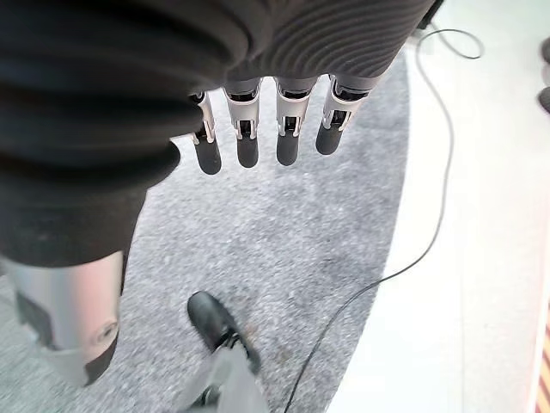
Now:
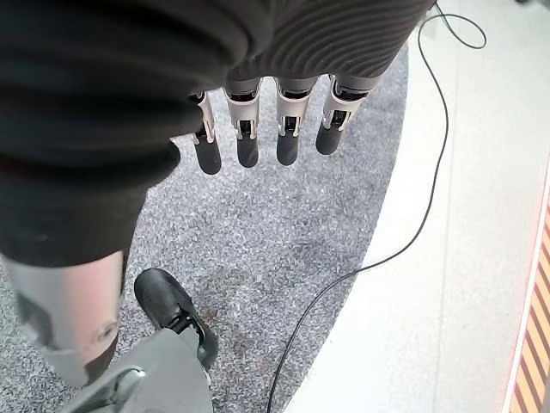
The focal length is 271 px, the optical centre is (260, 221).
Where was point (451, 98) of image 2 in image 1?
[454, 109]
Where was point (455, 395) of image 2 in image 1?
[482, 390]
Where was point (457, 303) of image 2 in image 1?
[477, 304]
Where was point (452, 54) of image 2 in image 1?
[451, 67]
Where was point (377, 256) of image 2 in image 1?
[398, 266]
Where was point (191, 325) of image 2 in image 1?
[238, 341]
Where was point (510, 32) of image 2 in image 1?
[505, 38]
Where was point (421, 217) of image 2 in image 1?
[435, 225]
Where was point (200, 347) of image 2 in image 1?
[248, 360]
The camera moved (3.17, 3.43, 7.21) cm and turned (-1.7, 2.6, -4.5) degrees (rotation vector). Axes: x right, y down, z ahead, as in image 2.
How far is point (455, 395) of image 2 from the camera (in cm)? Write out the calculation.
In image 1: (482, 390)
Lens distortion: small
Without the rotation = (482, 390) rotated by (1.7, -2.6, 4.5) degrees = (446, 389)
Parallax in x = 446 - 455 = -9 px, too small to triangulate
Estimated depth ~ 55.2 cm
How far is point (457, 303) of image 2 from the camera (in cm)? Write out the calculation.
In image 1: (477, 304)
Lens distortion: small
Without the rotation = (477, 304) rotated by (1.7, -2.6, 4.5) degrees = (449, 308)
Parallax in x = 449 - 457 = -8 px, too small to triangulate
Estimated depth ~ 61.5 cm
